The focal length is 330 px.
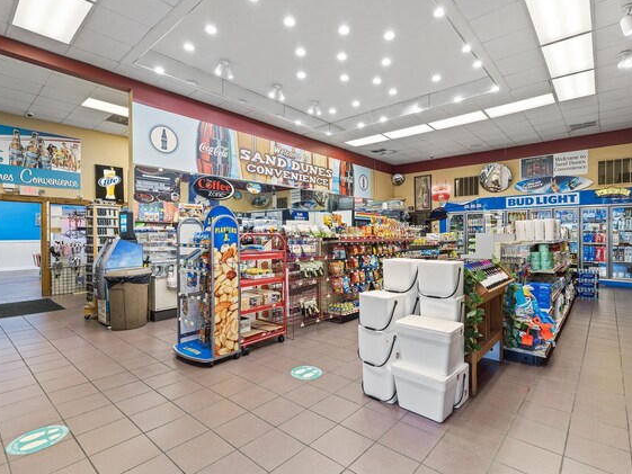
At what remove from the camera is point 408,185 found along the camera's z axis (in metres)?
12.4

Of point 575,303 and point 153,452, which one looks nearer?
point 153,452

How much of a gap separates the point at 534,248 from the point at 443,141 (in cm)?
539

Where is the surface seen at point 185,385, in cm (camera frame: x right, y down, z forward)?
(-129, 148, 335)

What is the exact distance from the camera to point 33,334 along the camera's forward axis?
5.11 m

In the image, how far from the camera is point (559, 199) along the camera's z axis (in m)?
9.28

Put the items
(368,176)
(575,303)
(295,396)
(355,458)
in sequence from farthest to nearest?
(368,176) → (575,303) → (295,396) → (355,458)

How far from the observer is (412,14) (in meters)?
4.25

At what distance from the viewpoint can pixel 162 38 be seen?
16.0 ft

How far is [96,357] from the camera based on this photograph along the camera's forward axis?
416 centimetres

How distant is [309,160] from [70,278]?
695 cm

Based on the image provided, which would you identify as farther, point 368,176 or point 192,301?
point 368,176

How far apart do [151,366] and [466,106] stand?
24.0 feet

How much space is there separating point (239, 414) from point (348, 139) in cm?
799

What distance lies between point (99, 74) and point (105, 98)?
1428mm

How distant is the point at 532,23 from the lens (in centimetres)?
428

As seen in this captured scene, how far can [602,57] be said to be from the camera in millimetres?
5081

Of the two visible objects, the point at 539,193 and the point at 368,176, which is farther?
the point at 368,176

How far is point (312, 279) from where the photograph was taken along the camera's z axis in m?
5.47

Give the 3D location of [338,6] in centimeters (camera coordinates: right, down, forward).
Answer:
(29, -287, 412)

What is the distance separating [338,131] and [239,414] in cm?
744

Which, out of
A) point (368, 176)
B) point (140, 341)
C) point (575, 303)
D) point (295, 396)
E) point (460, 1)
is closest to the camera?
point (295, 396)

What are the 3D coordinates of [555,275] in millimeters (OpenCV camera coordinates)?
(4001, 638, 5378)
